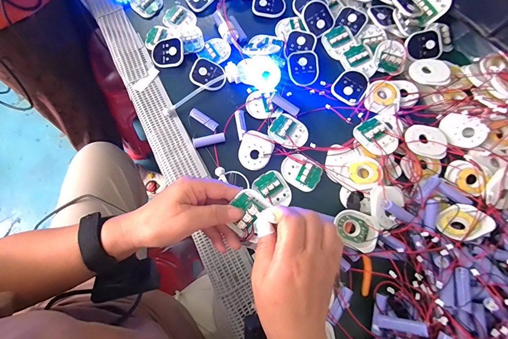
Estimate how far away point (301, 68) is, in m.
0.46
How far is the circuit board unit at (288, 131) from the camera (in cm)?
43.6
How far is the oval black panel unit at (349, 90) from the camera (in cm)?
45.5
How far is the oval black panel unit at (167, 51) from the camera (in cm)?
48.1
